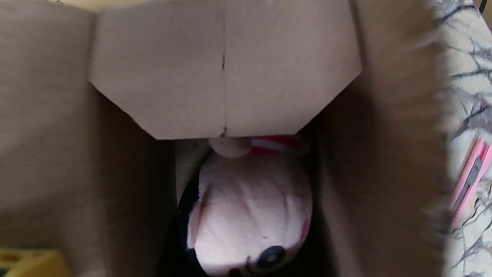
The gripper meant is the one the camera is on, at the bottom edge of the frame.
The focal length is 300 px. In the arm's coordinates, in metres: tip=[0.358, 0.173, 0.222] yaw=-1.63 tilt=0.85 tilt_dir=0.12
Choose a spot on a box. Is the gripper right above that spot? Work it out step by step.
Box: at (273, 48)
Going straight down, the gripper lands at: (260, 249)
Offset right in the picture ≈ 0.017 m
Offset up in the picture ≈ 0.085 m
Picture right, in the arm's axes = (cos(yaw), sin(yaw)) = (cos(-1.63), sin(-1.63)) = (-0.059, -0.998)
Picture up, in the arm's axes = (-sin(yaw), cos(yaw)) = (0.998, -0.059)
Move = offset right * picture right + offset up * picture up = 0.017 * (-0.059, -0.998) + 0.085 * (0.998, -0.059) = (0.084, -0.022) m
Goal = tip + move = (0.358, 0.173) + (0.084, -0.022) = (0.442, 0.151) m
Distance to move = sqrt(0.084^2 + (-0.022)^2) = 0.087 m
Lined up (within 0.02 m)? 0.087 >= 0.02, so no
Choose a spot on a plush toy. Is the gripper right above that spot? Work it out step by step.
Plush toy: at (247, 211)
Going straight down, the gripper lands at: (260, 249)
Offset right in the picture ≈ -0.007 m
Offset up in the picture ≈ 0.025 m
Picture right, in the arm's axes = (cos(yaw), sin(yaw)) = (cos(-1.63), sin(-1.63)) = (-0.059, -0.998)
Picture up, in the arm's axes = (-sin(yaw), cos(yaw)) = (0.998, -0.059)
Move = offset right * picture right + offset up * picture up = -0.007 * (-0.059, -0.998) + 0.025 * (0.998, -0.059) = (0.025, 0.006) m
Goal = tip + move = (0.358, 0.173) + (0.025, 0.006) = (0.383, 0.179) m
Distance to move = sqrt(0.025^2 + 0.006^2) = 0.026 m
Lined up (within 0.02 m)? 0.026 >= 0.02, so no
